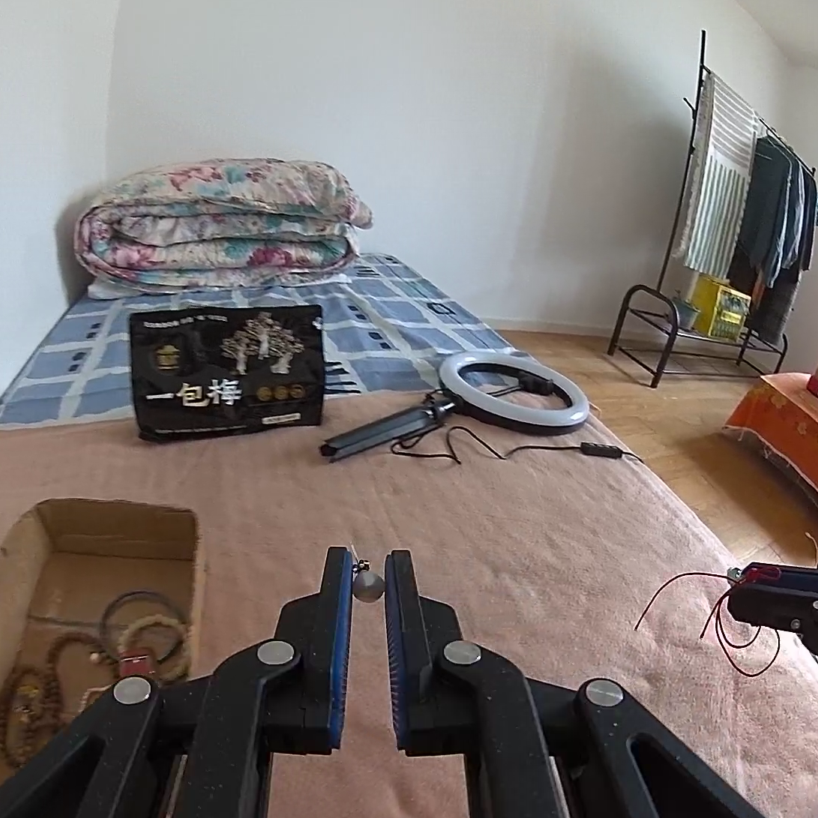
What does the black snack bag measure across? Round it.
About 0.15 m
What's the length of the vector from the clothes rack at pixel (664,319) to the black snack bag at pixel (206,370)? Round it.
About 2.05 m
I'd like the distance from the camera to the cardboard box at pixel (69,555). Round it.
About 0.36 m
